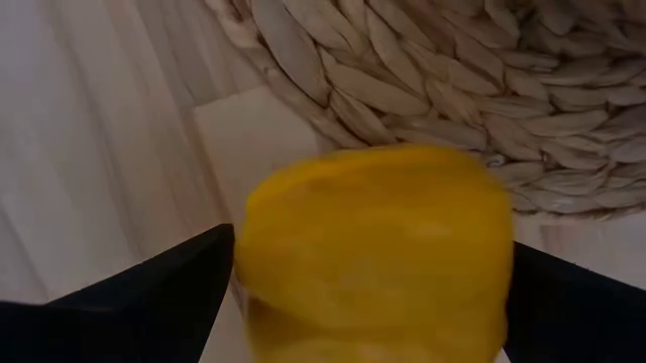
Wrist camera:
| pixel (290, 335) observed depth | 8 centimetres |
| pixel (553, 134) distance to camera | 14 centimetres |
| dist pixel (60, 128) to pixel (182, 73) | 5 centimetres |
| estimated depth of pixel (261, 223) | 9 centimetres |
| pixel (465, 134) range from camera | 13 centimetres |
